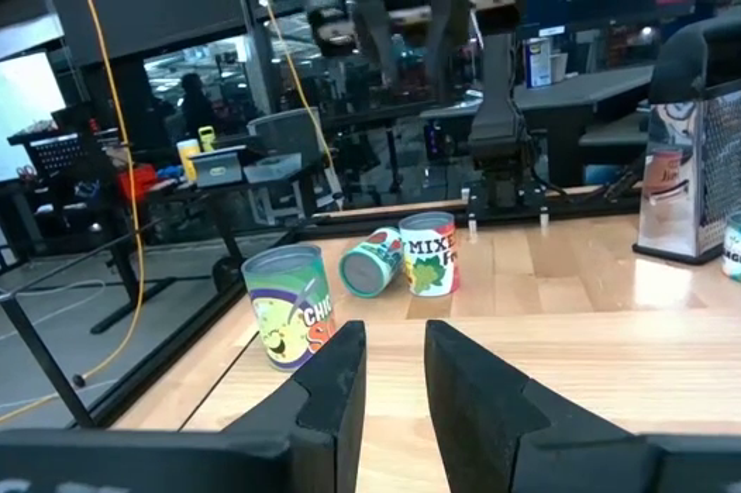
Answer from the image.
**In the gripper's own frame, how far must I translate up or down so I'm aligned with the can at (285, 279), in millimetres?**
71 mm down

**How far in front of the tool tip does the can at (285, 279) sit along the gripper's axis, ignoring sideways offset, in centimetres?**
20.9 cm

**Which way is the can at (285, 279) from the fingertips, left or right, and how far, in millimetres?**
58 mm left

